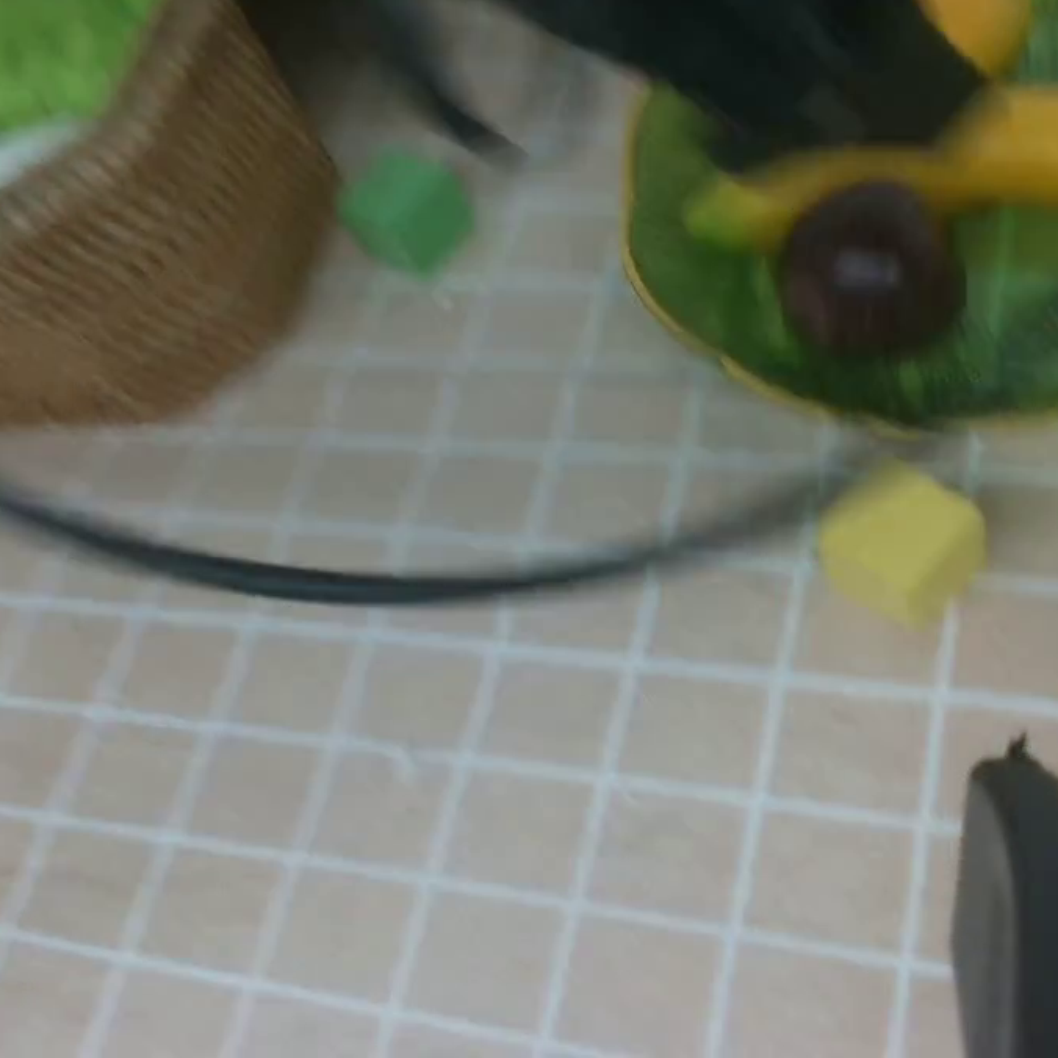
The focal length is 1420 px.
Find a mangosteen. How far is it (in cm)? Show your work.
Location: (874, 277)
Opposite edges: (786, 317), (945, 238)
Size in the image = √((945 − 786)² + (317 − 238)²) = 178 px
Physical size ≈ 5.4 cm
Depth = focal length × physical size ÷ size in the image = 1420 × 5.4 ÷ 178 = 43.1 cm
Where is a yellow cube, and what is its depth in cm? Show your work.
Location: (900, 546)
Opposite edges: (834, 505), (967, 582)
Size in the image = √((967 − 834)² + (582 − 505)²) = 154 px
Physical size ≈ 4.6 cm
Depth = focal length × physical size ÷ size in the image = 1420 × 4.6 ÷ 154 = 42.4 cm
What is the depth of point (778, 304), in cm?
50.7
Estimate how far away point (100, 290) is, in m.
0.50
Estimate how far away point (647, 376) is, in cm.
51.5
